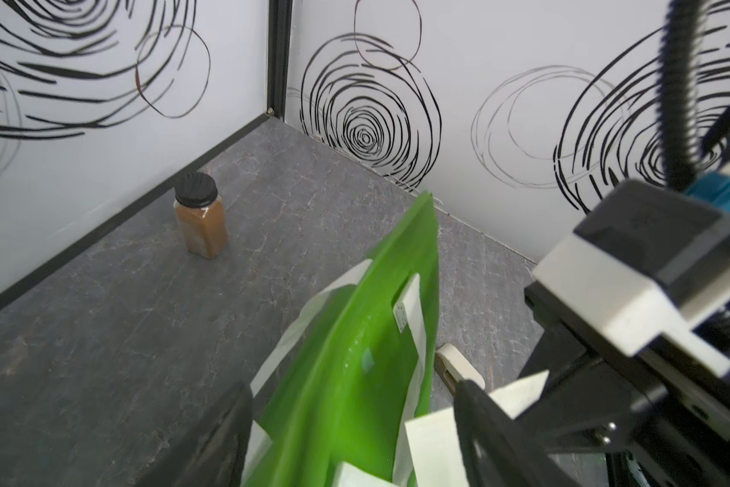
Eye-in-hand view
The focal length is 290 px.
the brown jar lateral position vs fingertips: 17.6 centimetres left.
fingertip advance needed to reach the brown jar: 24.5 centimetres.
